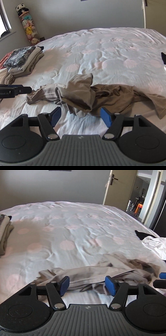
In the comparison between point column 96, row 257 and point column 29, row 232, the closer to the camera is point column 96, row 257.
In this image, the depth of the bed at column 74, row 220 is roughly 64.5 cm.
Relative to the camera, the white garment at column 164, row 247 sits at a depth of 49.1 cm.
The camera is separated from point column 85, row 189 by 162.0 cm.
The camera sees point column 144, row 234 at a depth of 67.5 cm.
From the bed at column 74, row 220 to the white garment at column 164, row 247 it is 67.6 cm.
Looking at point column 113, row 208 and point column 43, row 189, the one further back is point column 43, row 189.
